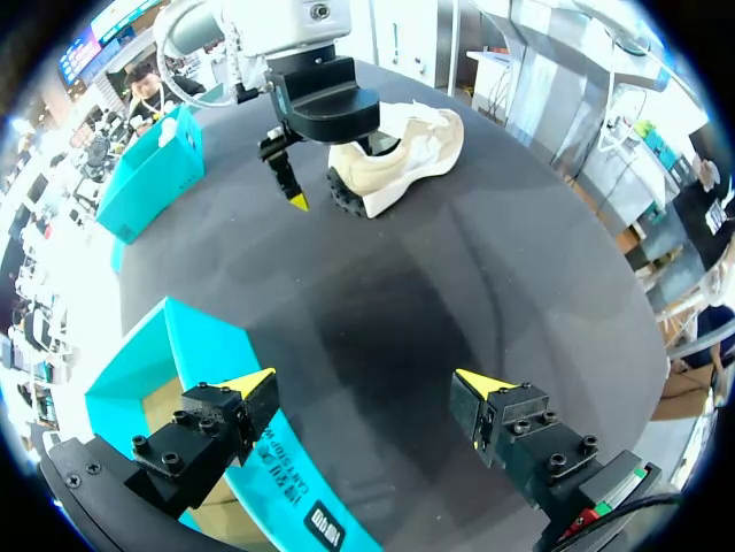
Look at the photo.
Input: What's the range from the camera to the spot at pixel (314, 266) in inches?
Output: 12.7 inches.
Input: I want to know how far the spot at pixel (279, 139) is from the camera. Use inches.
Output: 8.4 inches.
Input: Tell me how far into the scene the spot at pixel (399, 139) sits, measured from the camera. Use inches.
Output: 11.1 inches.
